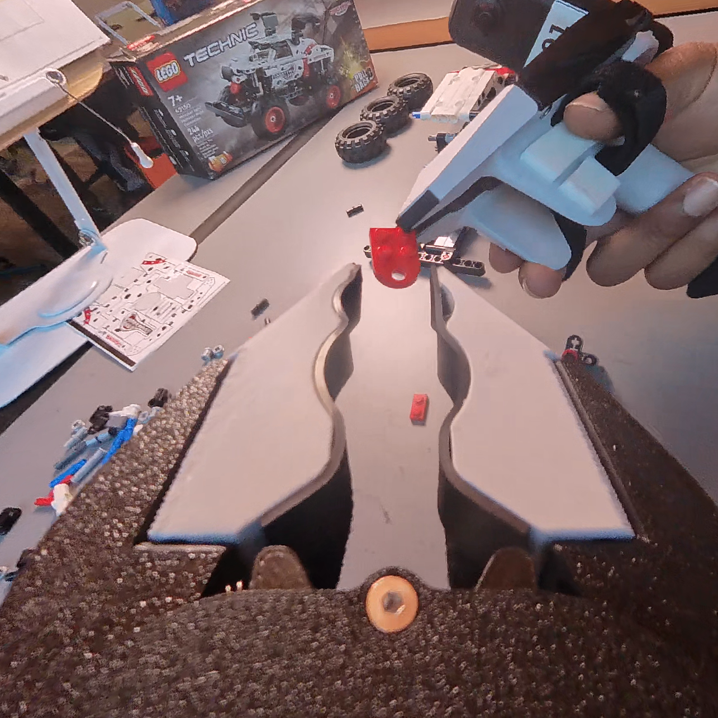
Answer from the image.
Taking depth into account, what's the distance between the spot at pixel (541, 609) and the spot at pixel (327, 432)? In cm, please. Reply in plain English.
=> The distance is about 4.2 cm.
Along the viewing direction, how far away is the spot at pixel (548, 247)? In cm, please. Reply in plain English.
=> I'd estimate 17.8 cm.
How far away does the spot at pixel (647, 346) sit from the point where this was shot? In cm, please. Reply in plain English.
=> Looks like 23.5 cm.
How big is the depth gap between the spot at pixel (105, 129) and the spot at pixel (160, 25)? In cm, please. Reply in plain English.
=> Something like 31.8 cm.
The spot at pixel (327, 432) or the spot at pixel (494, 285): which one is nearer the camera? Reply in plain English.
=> The spot at pixel (327, 432).
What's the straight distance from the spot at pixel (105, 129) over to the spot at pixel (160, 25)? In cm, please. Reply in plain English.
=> ~53.5 cm
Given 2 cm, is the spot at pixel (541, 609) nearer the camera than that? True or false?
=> False
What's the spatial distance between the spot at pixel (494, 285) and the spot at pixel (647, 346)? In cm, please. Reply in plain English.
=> That's roughly 10.3 cm.
